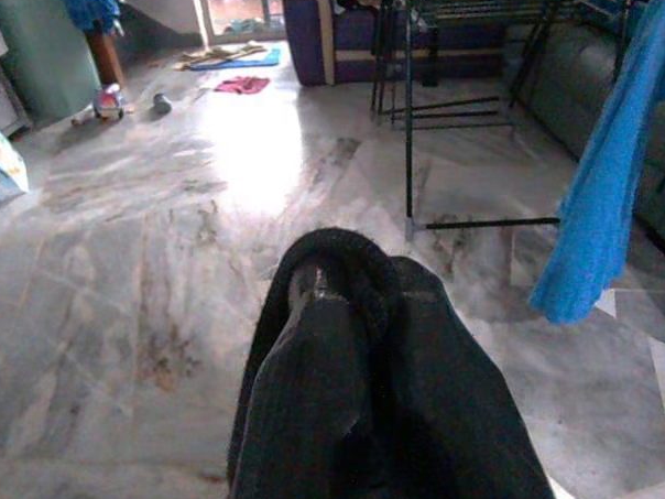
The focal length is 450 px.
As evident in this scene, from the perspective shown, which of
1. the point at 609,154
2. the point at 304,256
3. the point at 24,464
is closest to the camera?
the point at 304,256

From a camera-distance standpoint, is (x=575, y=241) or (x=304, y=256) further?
(x=575, y=241)

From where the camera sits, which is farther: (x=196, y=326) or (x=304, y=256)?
(x=196, y=326)

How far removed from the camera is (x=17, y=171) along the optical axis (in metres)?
1.64

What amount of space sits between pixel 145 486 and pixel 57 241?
0.88 m

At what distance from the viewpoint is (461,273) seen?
3.840 ft

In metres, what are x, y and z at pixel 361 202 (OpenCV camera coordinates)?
(0.093, -0.153, 1.447)

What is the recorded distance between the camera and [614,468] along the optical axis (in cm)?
78.5

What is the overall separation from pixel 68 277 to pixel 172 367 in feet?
1.61

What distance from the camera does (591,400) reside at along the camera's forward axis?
881 mm

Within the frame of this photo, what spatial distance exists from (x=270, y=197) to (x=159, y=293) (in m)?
0.50

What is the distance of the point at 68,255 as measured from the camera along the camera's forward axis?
1318 millimetres

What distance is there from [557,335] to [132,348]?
0.97 m

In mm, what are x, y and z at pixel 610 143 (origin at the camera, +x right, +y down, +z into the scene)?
(406, -154, 645)

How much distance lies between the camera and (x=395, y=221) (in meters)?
1.36

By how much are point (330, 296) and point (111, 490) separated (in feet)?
3.08

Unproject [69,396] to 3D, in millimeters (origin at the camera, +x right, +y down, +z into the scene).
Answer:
(-559, 312, 948)

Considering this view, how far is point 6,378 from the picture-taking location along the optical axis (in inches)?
39.03

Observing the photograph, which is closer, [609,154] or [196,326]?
[609,154]

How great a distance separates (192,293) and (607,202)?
94.1 cm

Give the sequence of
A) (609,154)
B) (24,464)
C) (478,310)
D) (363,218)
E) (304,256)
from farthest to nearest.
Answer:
(363,218), (478,310), (24,464), (609,154), (304,256)

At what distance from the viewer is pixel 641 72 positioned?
610 millimetres

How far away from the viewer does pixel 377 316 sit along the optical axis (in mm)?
73
